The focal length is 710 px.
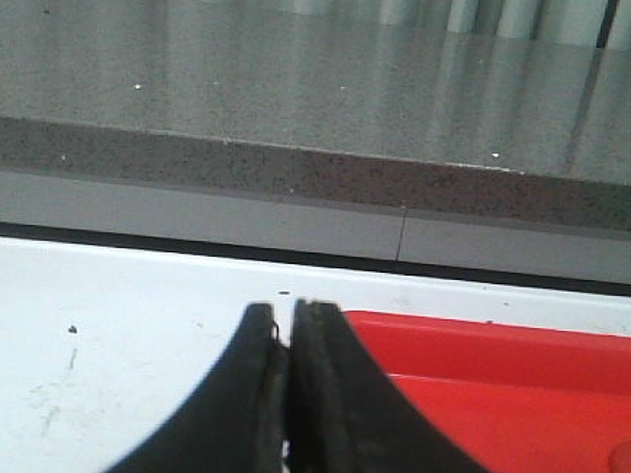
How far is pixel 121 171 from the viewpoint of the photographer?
1.715ft

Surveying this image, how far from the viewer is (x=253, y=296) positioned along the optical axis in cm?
50.7

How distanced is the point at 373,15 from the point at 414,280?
0.685 meters

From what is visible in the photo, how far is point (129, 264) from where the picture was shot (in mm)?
526

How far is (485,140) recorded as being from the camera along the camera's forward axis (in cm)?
59.7

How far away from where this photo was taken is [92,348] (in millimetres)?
429

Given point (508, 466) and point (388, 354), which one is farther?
point (388, 354)

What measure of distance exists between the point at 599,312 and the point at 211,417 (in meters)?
0.526

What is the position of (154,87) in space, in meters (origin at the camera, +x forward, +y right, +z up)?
(0.612, -0.141, 0.130)

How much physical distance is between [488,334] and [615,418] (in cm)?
8.6

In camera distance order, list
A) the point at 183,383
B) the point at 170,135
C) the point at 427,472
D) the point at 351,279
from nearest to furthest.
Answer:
the point at 427,472
the point at 183,383
the point at 170,135
the point at 351,279

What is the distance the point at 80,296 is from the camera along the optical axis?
480 mm

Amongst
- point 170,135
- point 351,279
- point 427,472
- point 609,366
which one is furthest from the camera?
point 351,279

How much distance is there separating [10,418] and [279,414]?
1.051 feet

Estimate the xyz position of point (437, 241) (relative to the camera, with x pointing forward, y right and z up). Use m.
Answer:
(0.562, 0.096, -0.004)

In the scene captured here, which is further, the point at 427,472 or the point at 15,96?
the point at 15,96

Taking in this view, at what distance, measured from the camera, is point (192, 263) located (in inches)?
21.28

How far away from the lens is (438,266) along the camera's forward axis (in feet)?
1.889

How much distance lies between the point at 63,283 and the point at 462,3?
2.769ft

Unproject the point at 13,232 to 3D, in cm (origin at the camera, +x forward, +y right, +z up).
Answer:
(54.8, -23.4, 0.3)

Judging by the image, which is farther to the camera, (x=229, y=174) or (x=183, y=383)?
(x=229, y=174)

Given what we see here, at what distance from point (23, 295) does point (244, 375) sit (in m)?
0.419

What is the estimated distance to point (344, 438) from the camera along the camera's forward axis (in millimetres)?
80
